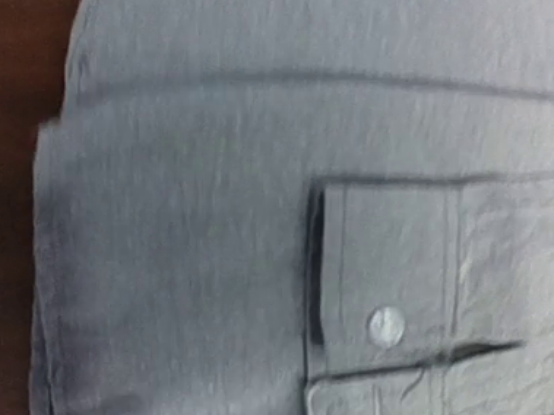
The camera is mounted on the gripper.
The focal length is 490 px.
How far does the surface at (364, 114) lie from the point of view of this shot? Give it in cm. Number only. 15.6
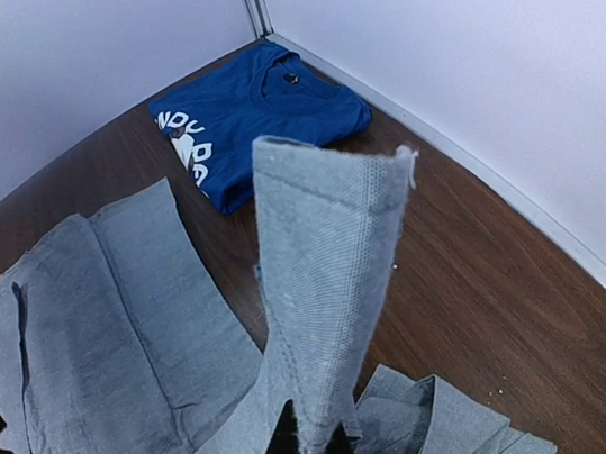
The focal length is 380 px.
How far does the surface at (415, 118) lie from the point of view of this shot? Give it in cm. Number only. 45.0
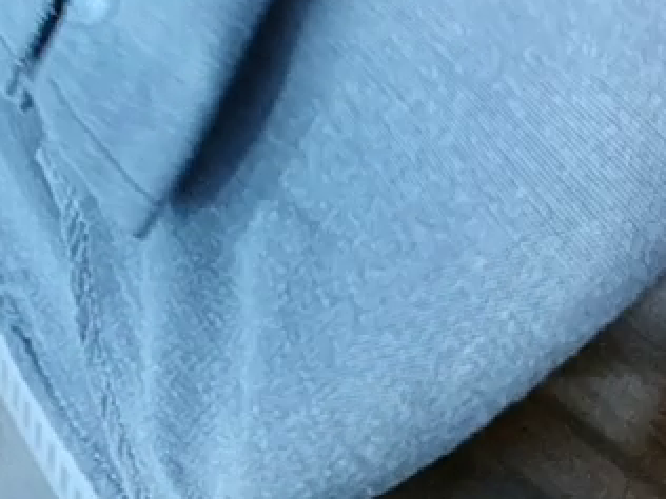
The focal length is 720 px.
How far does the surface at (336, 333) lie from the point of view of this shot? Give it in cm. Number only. 11.5
